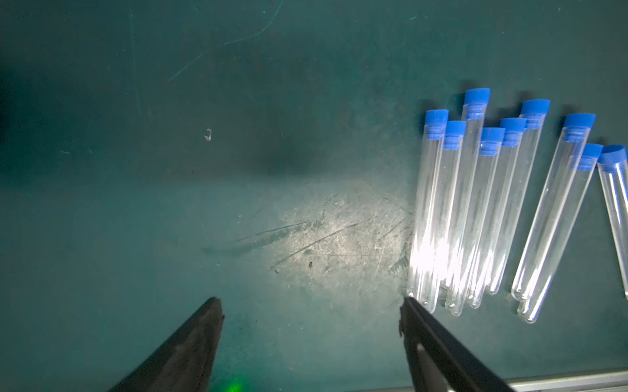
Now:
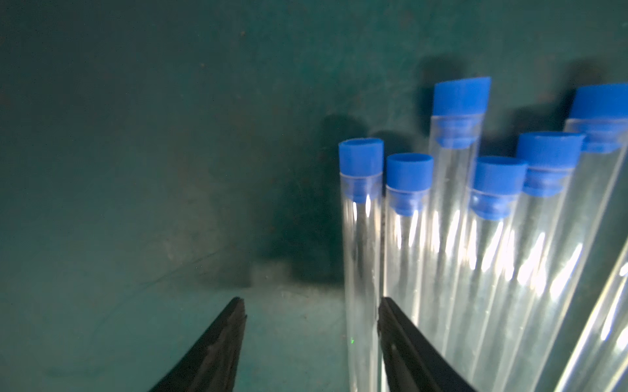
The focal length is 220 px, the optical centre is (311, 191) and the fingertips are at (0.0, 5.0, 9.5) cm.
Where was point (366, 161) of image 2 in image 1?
[437, 120]
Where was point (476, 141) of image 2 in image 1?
[483, 117]
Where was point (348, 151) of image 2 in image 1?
[432, 114]
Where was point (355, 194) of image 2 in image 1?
[429, 137]
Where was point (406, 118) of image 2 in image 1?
[452, 105]
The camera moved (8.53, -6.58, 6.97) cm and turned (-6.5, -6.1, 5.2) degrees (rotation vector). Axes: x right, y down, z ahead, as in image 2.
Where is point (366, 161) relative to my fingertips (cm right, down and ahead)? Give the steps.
Match in image 1: (437, 120)
Lens distortion: small
With the camera's turn undone = (437, 120) rotated by (6.5, 6.1, -5.2) degrees = (469, 71)
Parallax in x = 469 - 366 = 103 px
Pixels from centre = 469 - 311 = 158 px
Depth = (focal length * move right - pixels from centre * move ahead) / parallax = (220 * 8.53 - 158 * 6.97) / 103 = (1876.6 - 1101.26) / 103 = 775.34 / 103 = 7.5 cm
Right of the camera = (x - centre x) * depth / focal length = (366 - 311) * 7.5 / 220 = 1.9 cm
Down from the camera = (y - centre y) * depth / focal length = (161 - 191) * 7.5 / 220 = -1.0 cm
Offset = (right, down, depth) - fingertips = (1.9, -1.0, 7.5) - (0.0, 5.0, 9.5) = (1.9, -6.0, -2.0) cm
Between the fingers? no
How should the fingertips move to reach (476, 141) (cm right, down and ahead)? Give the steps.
Match in image 1: (483, 117)
Lens distortion: small, but non-square pixels can throw off triangulation
Depth by eye: about 7.7 cm
Right of the camera: about 5.8 cm
Down from the camera: about -1.6 cm
Offset = (right, down, depth) - fingertips = (5.8, -1.6, 7.7) - (0.0, 5.0, 9.5) = (5.8, -6.6, -1.8) cm
Between the fingers? no
